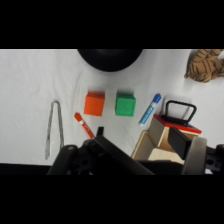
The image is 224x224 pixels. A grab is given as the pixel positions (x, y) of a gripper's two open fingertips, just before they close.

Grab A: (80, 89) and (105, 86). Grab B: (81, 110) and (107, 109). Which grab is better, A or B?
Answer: B

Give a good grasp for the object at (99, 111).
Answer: [[82, 101], [106, 105]]

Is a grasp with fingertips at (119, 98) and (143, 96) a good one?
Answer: No

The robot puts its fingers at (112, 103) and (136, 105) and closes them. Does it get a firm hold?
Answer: Yes

